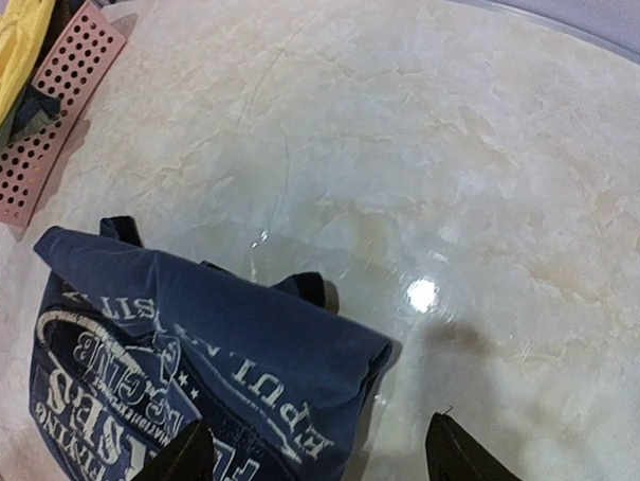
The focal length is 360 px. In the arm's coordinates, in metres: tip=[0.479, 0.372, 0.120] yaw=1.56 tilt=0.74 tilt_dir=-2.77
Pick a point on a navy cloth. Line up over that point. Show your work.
Navy cloth: pixel (156, 341)
Where the gripper would land: (366, 401)
Offset right in the image: about -0.139 m
Offset up in the image: about 0.026 m
Image right, in the arm's axes = (cos(yaw), sin(yaw)) = (cos(1.56), sin(1.56)) = (0.011, 1.000)
Image up, in the arm's axes = (-sin(yaw), cos(yaw)) = (-1.000, 0.011)
Move = offset right * image right + offset up * image up = -0.139 * (0.011, 1.000) + 0.026 * (-1.000, 0.011) = (-0.028, -0.139) m
Goal = tip + move = (0.479, 0.372) + (-0.028, -0.139) = (0.451, 0.233) m
Distance to move = sqrt((-0.028)^2 + (-0.139)^2) = 0.142 m
Lined up to begin with (within 0.02 m)? 0.142 >= 0.02, so no
